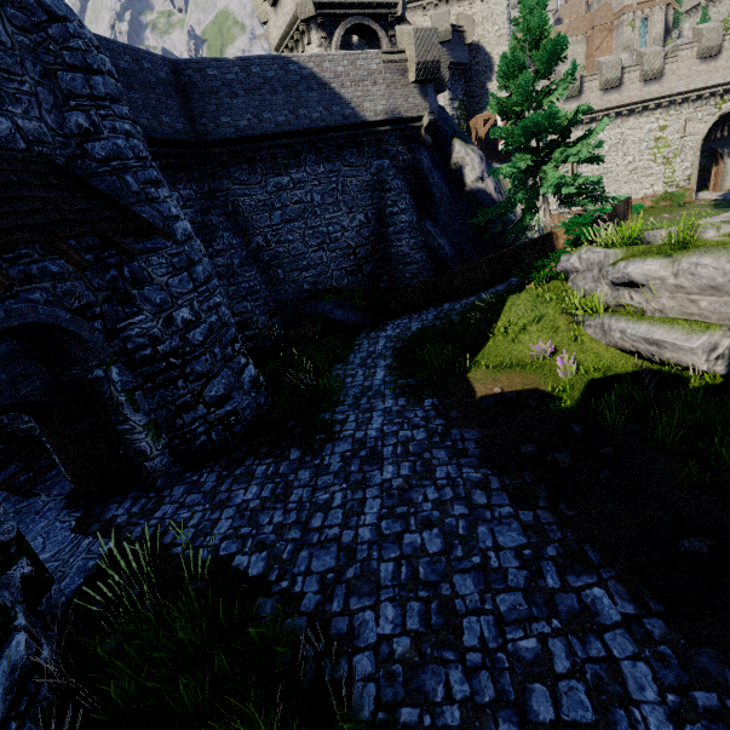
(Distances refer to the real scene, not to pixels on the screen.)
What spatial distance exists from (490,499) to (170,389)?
23.7 feet

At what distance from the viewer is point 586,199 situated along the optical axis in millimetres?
14900

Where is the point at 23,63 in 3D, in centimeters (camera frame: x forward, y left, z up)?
(683, 602, 532)

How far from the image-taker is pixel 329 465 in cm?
800

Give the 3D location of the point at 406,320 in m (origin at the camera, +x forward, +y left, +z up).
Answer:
(15.97, -1.71, 1.87)

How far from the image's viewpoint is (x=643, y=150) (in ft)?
104

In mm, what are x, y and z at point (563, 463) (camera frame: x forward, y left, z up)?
(6705, -3450, -1695)

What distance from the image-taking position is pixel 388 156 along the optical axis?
58.9 feet

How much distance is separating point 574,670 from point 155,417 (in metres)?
8.67

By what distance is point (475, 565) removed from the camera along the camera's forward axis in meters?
5.26

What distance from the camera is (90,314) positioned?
7.49 metres

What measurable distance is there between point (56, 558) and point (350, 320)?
12.4 meters

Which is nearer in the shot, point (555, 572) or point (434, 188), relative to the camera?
point (555, 572)

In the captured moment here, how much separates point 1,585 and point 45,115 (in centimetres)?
778

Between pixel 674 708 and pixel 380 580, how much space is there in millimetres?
3189

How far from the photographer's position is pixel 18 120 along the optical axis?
659cm

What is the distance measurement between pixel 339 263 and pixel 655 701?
17203mm

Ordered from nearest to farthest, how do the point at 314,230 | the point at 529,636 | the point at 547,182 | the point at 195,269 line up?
the point at 529,636
the point at 195,269
the point at 547,182
the point at 314,230

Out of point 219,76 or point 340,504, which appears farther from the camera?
point 219,76

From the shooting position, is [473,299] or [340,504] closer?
[340,504]

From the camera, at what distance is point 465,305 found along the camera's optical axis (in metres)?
14.7

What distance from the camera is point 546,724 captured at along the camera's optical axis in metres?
3.66

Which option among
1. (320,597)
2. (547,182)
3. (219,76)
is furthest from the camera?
(547,182)
